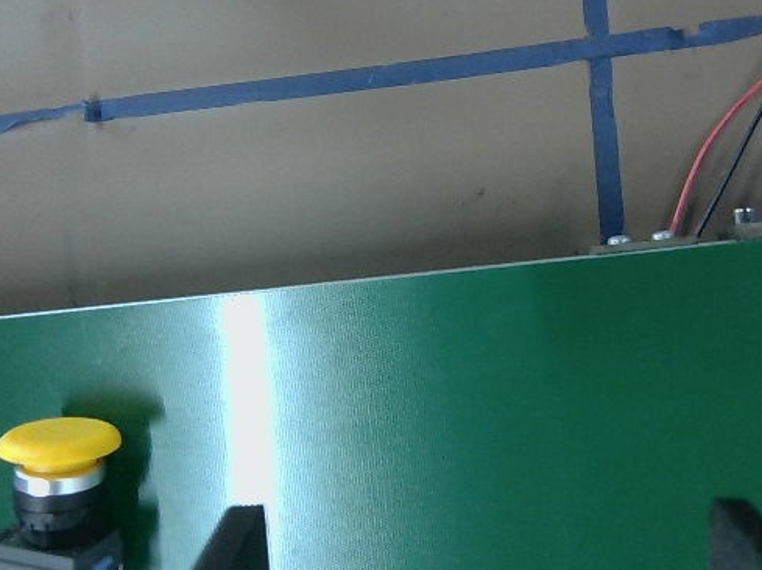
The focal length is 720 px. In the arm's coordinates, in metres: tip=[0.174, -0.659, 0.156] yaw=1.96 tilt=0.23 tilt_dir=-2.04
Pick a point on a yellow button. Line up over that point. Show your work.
Yellow button: at (55, 447)
Where the gripper would land: (505, 442)
Error right in the picture ≈ -0.157 m
Error up in the picture ≈ 0.000 m
Picture right, in the arm's axes = (cos(yaw), sin(yaw)) = (cos(1.96), sin(1.96)) = (-0.379, 0.925)
Picture up, in the arm's axes = (-sin(yaw), cos(yaw)) = (-0.925, -0.379)
Move = error right · picture right + error up · picture up = -0.157 · (-0.379, 0.925) + 0.000 · (-0.925, -0.379) = (0.060, -0.145) m
Target = tip + move = (0.174, -0.659) + (0.060, -0.145) = (0.234, -0.804) m
Length of the move = √(0.060² + (-0.145)²) = 0.157 m
Lined up before the move (within 0.02 m)? 0.157 ≥ 0.02, so no
